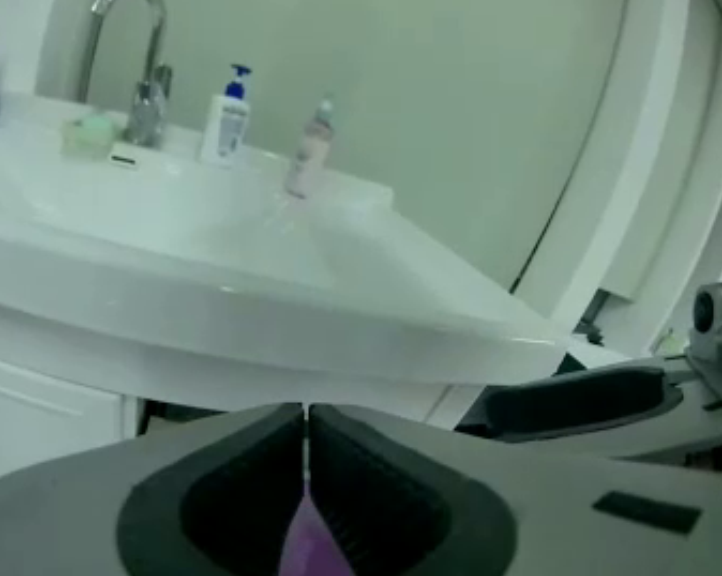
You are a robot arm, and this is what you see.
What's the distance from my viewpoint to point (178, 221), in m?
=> 0.453 m
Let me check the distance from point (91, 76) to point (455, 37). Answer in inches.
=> 37.3 in
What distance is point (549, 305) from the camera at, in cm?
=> 115.5 cm
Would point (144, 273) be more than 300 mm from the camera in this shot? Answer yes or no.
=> No
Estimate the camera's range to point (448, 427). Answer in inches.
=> 14.0 in
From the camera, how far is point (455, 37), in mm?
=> 730 mm
